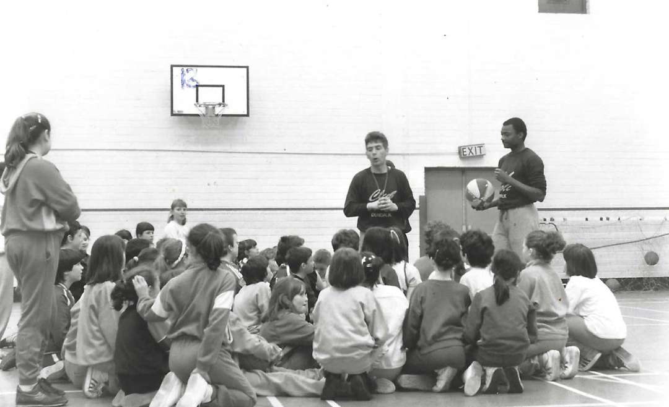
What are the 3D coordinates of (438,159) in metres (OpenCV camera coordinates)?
(1.66, -0.71, 11.62)

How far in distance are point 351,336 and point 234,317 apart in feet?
2.31

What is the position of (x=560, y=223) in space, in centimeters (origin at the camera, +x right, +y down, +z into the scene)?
(361, 32, 1161)

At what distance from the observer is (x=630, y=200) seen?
475 inches

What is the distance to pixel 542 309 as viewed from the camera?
5.02 m

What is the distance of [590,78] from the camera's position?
1192 cm

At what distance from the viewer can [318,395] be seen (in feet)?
14.7

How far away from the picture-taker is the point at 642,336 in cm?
705

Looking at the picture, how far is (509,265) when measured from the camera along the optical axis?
14.7 ft

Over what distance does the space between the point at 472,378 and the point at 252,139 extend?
7322 millimetres

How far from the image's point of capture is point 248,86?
10984mm

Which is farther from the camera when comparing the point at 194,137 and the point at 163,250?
the point at 194,137

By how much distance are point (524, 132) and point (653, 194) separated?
7.05m

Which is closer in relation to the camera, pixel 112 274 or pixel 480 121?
pixel 112 274

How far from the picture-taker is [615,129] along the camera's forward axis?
12.0m

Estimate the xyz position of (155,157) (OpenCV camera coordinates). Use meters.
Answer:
(-2.68, -0.69, 10.89)

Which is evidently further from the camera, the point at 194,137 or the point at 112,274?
the point at 194,137

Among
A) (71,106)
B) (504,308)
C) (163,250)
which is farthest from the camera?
(71,106)

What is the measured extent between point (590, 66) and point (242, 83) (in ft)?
18.7

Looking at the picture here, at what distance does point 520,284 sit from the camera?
5090 mm

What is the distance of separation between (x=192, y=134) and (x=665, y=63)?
789 cm

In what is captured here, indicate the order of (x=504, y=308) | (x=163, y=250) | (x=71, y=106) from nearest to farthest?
(x=504, y=308)
(x=163, y=250)
(x=71, y=106)

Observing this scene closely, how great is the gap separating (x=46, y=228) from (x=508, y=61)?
9264mm
